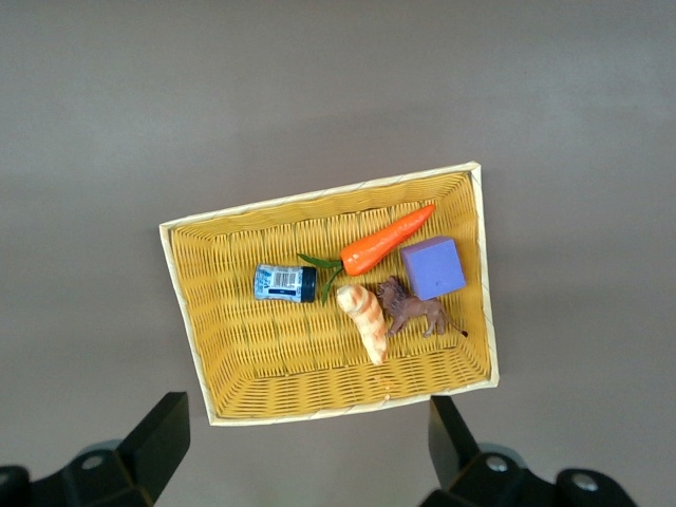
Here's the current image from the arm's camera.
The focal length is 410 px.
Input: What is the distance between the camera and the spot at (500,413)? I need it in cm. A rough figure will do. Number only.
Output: 60
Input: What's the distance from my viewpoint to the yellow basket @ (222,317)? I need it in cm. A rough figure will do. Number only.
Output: 57
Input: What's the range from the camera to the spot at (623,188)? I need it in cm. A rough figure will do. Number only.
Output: 55
